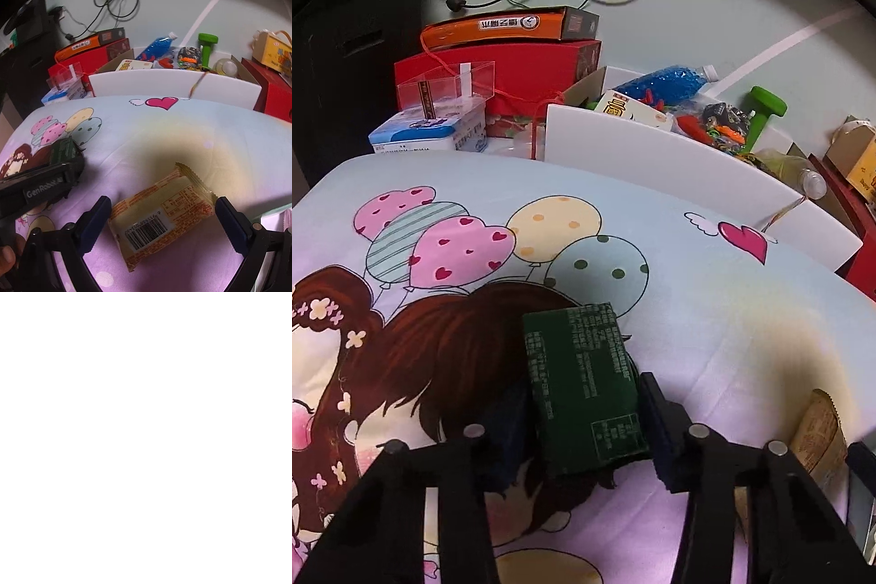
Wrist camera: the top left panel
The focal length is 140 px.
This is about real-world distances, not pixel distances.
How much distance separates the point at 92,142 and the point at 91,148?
0.039ft

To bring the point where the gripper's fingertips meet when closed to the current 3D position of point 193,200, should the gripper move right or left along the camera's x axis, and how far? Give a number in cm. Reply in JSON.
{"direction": "right", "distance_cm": 2.1}

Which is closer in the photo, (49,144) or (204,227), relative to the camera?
(204,227)

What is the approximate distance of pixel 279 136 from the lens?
16.0cm

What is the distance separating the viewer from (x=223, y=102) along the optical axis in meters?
0.256

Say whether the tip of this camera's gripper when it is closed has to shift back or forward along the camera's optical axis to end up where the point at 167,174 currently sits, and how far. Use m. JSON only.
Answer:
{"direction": "forward", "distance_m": 0.025}

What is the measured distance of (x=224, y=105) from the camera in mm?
221

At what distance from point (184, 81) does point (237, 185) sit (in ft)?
0.723

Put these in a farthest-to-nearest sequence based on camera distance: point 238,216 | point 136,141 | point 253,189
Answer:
1. point 136,141
2. point 253,189
3. point 238,216

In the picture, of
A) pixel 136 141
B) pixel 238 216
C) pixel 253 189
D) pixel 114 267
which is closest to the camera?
pixel 238 216

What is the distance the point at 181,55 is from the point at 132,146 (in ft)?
1.360

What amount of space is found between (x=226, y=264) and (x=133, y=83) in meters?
0.346

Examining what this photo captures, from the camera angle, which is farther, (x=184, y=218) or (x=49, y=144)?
(x=49, y=144)

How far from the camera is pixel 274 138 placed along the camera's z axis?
16.0 cm

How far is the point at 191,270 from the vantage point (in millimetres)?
81

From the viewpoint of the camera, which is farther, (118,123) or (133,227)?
(118,123)

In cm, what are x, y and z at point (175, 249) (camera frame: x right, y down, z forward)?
(2.4, 9.4, 9.7)

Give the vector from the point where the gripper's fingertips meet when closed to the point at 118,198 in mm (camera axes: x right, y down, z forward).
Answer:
(-46, 7, 14)

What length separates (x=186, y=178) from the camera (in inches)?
4.50

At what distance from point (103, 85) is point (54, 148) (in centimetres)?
21.3

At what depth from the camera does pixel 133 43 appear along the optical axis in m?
0.482

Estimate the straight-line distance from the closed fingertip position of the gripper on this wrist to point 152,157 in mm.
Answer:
54

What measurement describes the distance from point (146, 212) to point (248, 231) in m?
0.074

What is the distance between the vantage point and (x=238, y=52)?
0.358 metres

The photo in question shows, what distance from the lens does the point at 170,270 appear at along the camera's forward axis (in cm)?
8.5

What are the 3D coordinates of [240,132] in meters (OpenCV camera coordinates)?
(0.142, -0.023, 0.174)

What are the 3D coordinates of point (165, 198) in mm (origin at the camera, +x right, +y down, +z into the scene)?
(15, 41, 102)
